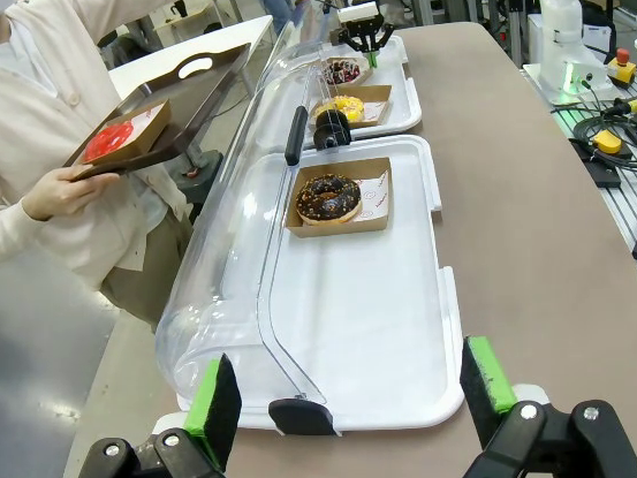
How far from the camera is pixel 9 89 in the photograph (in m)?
0.474

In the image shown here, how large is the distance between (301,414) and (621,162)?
30.50 inches

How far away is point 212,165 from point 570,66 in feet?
4.650

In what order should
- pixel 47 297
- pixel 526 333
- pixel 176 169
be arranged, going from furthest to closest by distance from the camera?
pixel 47 297 > pixel 176 169 > pixel 526 333

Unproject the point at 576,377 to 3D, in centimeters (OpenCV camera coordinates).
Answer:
(26.2, 14.0, 35.2)

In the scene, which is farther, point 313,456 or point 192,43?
point 192,43

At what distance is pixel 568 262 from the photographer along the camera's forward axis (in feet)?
1.460

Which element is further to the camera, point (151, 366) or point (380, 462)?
point (151, 366)

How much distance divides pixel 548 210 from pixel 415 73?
482 millimetres

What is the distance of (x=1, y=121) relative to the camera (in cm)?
46.9

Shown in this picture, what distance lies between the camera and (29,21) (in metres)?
0.488

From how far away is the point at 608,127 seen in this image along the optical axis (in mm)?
789

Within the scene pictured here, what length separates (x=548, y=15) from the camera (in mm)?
816

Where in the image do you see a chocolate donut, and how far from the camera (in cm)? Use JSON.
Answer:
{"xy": [328, 195], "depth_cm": 58.3}

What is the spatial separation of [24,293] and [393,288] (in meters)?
2.533

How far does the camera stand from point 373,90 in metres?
0.779

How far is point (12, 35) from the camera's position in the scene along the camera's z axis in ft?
1.525

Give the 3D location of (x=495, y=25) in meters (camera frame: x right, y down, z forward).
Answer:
(1.265, -1.504, 2.516)
